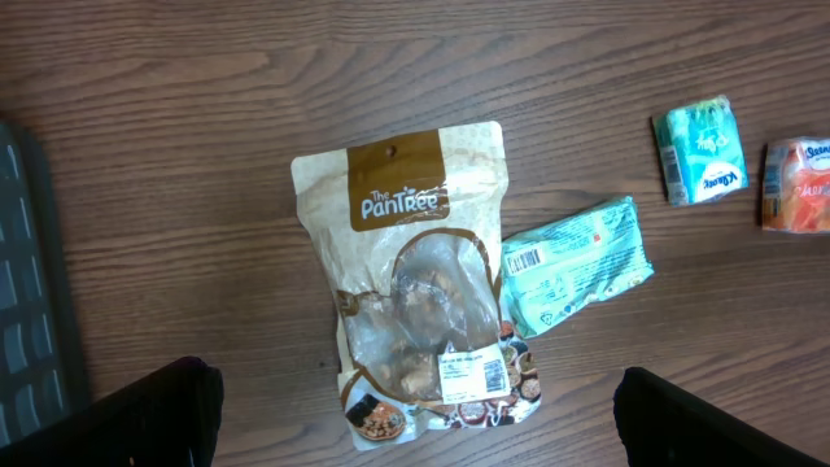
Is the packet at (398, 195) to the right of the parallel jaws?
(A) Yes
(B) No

B

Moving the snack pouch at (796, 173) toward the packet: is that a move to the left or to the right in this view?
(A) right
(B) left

B

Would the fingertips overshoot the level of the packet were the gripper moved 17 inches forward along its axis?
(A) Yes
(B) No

A

